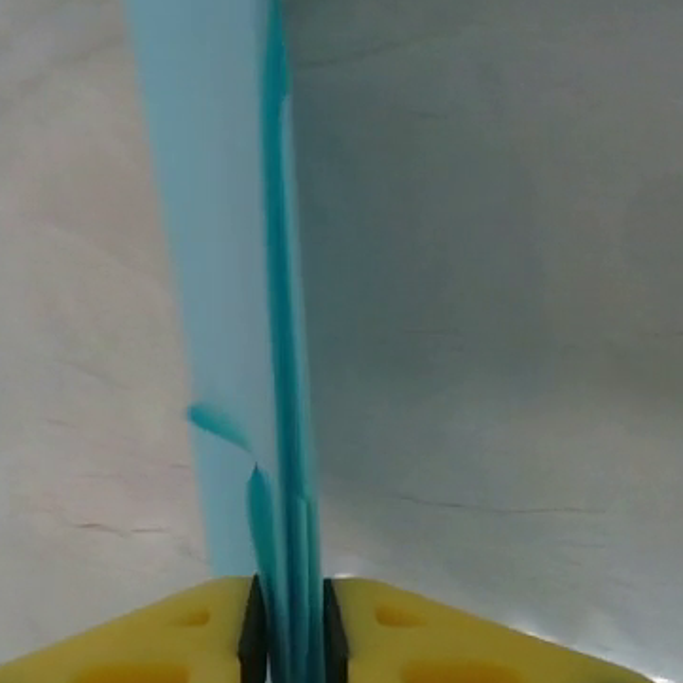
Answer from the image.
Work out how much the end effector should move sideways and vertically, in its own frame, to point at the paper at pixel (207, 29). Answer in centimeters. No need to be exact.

You'd move 2 cm left and 6 cm up.

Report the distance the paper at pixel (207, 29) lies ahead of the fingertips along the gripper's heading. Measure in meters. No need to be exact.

Estimated 0.11 m.

